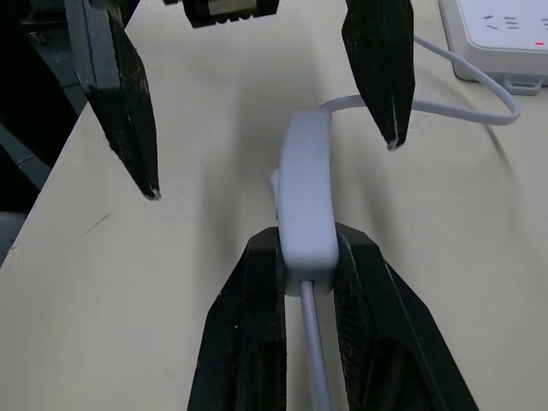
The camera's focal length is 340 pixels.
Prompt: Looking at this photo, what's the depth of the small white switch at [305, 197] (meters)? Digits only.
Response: 0.085

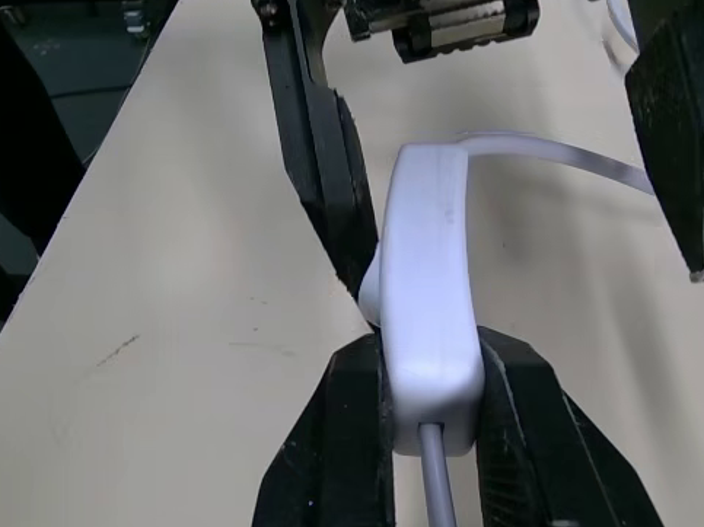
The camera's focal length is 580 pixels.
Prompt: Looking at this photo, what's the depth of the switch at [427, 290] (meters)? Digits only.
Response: 0.084

